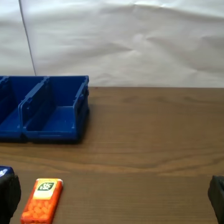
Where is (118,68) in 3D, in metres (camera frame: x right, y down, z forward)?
(0.019, -0.122, 0.575)

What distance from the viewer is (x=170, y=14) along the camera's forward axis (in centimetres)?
49.6

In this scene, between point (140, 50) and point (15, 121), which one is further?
point (140, 50)

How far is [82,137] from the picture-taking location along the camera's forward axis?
1.317 feet

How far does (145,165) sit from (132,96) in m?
0.26

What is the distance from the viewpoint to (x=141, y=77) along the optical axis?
1.916 feet

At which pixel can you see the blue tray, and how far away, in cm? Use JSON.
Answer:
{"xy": [6, 108], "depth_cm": 46.8}

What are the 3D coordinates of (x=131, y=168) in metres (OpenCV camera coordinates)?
(0.032, 0.092, 0.327)

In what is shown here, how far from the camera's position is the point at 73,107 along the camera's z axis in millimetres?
356

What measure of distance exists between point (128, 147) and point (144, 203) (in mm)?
117

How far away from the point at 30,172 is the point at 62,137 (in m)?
0.08

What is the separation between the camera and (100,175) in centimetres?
31.6

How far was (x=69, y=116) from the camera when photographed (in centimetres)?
46.9

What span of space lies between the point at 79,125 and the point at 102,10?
0.984ft

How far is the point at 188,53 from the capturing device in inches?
21.33

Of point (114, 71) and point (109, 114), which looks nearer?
point (109, 114)

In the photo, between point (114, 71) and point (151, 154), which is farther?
point (114, 71)

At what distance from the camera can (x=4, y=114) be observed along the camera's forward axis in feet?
1.50
